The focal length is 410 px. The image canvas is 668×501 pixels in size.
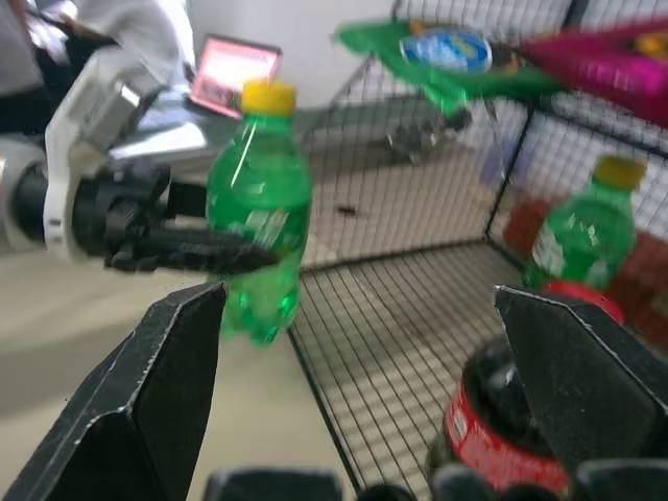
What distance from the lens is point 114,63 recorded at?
0.678 ft

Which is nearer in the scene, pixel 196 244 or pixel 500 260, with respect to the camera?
pixel 196 244

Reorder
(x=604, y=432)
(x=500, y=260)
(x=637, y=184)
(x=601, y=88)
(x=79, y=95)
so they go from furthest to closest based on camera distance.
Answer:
(x=500, y=260), (x=637, y=184), (x=79, y=95), (x=601, y=88), (x=604, y=432)

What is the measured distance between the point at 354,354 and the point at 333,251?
0.457 ft

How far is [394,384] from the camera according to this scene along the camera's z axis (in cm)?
31.9

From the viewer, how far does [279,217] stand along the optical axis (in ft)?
0.773

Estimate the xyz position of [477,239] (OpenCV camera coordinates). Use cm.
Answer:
(17.7, -1.4, 49.0)

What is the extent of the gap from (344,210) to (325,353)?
0.229m

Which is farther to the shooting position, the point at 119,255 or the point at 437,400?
the point at 437,400

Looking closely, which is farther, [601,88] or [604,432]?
[601,88]

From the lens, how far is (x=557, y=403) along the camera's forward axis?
0.078m

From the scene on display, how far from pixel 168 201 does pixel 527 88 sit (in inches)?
8.68

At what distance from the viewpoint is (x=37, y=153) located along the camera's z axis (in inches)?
9.29

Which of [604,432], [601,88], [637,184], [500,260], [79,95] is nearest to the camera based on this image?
[604,432]

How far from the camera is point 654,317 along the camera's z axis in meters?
0.344

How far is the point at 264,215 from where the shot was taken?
0.763ft

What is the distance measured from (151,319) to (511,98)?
0.623 feet

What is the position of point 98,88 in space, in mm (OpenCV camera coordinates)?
(-116, -82, 203)

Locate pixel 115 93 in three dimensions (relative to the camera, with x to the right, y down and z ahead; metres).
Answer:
(-0.108, -0.080, 0.205)

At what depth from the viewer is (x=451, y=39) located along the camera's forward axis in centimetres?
25.6

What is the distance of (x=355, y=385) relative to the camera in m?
0.316

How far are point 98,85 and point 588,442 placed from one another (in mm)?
238

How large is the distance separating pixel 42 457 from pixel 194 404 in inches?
1.05
